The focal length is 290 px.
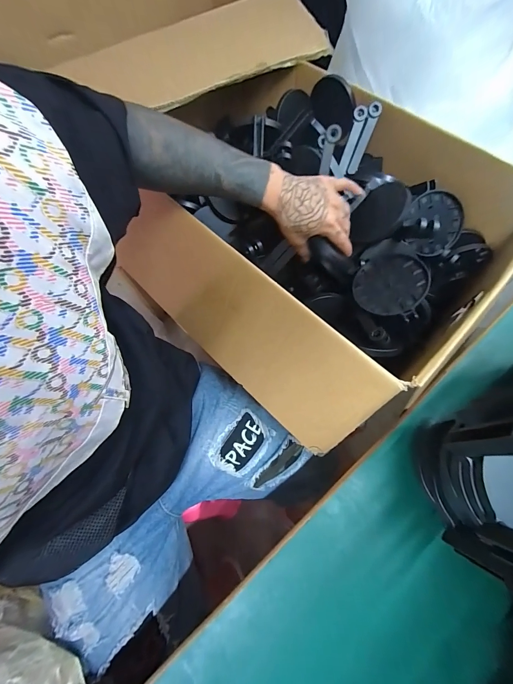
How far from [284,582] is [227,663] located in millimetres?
89

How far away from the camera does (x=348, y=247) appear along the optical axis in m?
0.438

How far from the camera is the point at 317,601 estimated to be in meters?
0.295

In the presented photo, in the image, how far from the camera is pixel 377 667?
0.273m

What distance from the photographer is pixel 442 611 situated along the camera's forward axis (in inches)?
11.15

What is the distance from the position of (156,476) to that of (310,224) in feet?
1.384

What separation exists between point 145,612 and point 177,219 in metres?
0.581

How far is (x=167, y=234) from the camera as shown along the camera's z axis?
459 mm

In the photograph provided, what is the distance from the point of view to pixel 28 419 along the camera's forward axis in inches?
7.54

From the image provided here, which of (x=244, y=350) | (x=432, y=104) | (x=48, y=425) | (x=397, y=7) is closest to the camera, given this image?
(x=48, y=425)

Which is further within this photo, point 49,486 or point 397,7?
point 397,7

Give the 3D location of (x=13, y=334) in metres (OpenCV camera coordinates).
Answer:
(-0.135, -0.004, 0.162)

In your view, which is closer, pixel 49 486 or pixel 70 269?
pixel 70 269

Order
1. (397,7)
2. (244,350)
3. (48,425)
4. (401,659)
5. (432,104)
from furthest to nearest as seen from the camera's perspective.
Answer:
(432,104) → (397,7) → (244,350) → (401,659) → (48,425)

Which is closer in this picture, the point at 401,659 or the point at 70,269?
the point at 70,269

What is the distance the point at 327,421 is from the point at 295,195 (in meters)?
0.299

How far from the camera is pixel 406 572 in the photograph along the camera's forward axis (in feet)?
0.975

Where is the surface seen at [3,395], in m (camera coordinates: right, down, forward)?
(-0.146, 0.031, 0.168)

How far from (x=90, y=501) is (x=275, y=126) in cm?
62.3

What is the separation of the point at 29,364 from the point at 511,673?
46.7cm

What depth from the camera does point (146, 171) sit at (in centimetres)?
32.6

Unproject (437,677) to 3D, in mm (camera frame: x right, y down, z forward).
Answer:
(165, 307, 266)

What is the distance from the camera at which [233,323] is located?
43.7 centimetres
